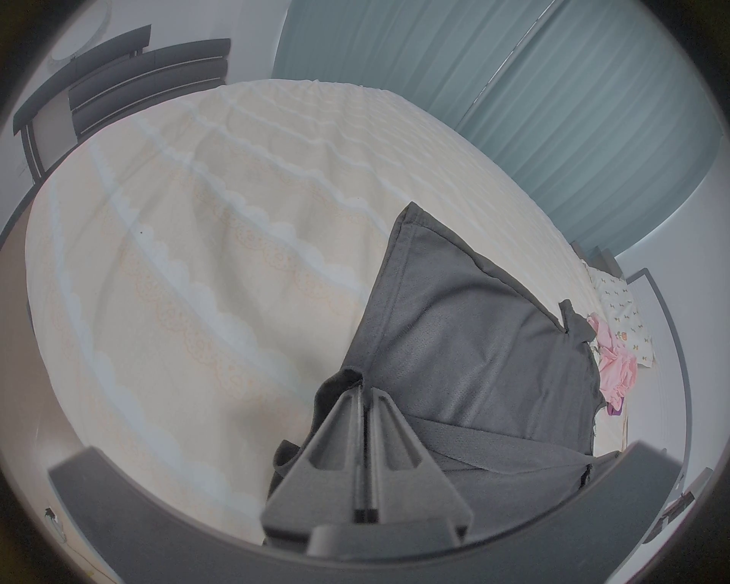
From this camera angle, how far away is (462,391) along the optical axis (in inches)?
4.99

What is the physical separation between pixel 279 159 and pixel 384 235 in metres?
0.148

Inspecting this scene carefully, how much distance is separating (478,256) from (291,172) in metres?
0.233

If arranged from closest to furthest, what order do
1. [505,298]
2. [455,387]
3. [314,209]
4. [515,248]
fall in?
[455,387], [314,209], [505,298], [515,248]

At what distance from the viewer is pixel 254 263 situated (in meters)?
0.120

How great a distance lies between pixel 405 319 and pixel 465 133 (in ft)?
4.952

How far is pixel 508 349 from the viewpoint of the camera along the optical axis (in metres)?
0.166

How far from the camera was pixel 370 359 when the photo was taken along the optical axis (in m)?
0.118

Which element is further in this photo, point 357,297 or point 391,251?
point 391,251

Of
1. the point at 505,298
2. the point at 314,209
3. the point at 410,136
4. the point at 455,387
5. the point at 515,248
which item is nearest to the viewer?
the point at 455,387

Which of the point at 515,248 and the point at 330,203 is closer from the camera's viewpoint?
the point at 330,203

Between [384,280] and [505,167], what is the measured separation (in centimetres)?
152.6

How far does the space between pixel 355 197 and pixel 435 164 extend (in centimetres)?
28.0

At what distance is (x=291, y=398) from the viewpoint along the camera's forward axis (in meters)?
0.093

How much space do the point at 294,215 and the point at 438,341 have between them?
0.498 ft

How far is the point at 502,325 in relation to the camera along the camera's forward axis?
0.593 feet

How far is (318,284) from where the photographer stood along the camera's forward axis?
0.435 feet

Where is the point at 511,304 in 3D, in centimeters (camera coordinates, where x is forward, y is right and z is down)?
(21.0, 18.4, 1.5)

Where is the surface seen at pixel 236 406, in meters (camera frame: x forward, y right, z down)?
(0.080, -0.064, 0.057)

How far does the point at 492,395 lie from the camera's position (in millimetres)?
137

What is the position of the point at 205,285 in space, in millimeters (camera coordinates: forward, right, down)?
(98, -94, -4)

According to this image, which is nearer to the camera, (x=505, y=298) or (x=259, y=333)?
(x=259, y=333)

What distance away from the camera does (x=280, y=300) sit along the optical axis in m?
0.117
